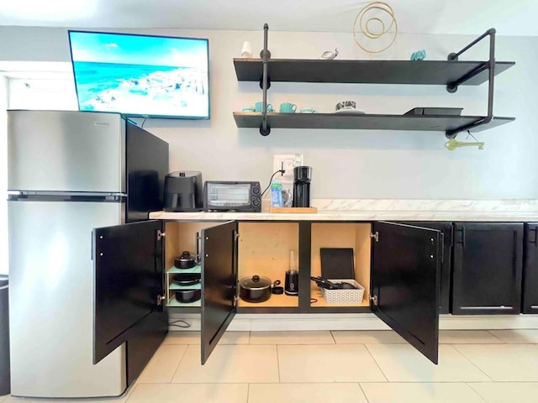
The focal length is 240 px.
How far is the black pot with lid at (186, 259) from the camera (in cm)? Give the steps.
Endpoints: (174, 261), (195, 261)
True span ≈ 14.9 cm
Span in pixels = 195 - 174 = 21 px
Depth = focal length * true span / span in pixels = 240 * 14.9 / 21 = 170.3 cm
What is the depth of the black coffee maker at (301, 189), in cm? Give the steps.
Endpoints: (302, 165), (301, 207)
True span ≈ 30.7 cm
Span in pixels = sqrt((302 - 301)^2 + (207 - 165)^2) = 42 px
Depth = focal length * true span / span in pixels = 240 * 30.7 / 42 = 175.4 cm
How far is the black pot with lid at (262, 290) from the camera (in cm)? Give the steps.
Endpoints: (238, 284), (280, 284)
True span ≈ 28.1 cm
Span in pixels = 280 - 238 = 42 px
Depth = focal length * true span / span in pixels = 240 * 28.1 / 42 = 160.6 cm
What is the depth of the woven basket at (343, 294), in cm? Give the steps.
Endpoints: (320, 291), (364, 291)
True span ≈ 29.1 cm
Span in pixels = 364 - 320 = 44 px
Depth = focal length * true span / span in pixels = 240 * 29.1 / 44 = 158.7 cm
